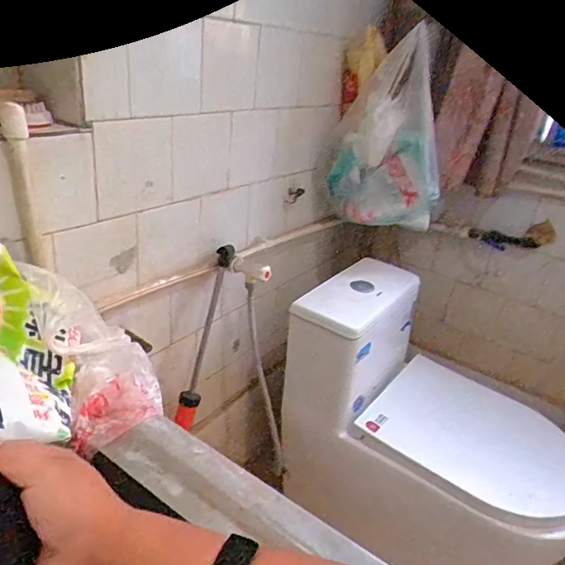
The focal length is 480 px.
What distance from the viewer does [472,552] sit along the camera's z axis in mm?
1016

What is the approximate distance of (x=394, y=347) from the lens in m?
1.14

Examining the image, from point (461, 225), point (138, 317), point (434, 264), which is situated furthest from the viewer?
point (434, 264)

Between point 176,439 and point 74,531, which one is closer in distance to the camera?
point 74,531

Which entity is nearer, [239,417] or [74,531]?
[74,531]

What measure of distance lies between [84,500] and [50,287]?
0.30 m

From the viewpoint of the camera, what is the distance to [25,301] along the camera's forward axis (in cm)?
52.7

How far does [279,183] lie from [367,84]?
26.2 cm

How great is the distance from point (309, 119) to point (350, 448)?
0.72 metres

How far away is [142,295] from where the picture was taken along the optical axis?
84.1 centimetres

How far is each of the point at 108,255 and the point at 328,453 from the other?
68.2cm

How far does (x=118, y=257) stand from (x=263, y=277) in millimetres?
267

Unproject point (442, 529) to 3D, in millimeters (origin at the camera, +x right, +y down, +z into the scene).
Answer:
(338, 522, 1014)

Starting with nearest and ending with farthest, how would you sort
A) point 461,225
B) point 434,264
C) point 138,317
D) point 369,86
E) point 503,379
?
point 138,317 < point 369,86 < point 461,225 < point 434,264 < point 503,379

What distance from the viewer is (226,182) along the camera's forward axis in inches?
35.36

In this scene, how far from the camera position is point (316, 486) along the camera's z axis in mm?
1169

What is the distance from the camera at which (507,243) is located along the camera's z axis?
3.759 ft

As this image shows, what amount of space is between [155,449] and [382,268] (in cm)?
71.6

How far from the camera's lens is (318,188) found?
1084 mm

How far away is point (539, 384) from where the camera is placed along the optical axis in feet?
4.26

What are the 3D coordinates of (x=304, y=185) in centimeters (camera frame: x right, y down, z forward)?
(5.0, -22.2, 109.8)

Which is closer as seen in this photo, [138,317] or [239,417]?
[138,317]

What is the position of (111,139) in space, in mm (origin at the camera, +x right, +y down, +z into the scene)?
(-245, -205, 687)
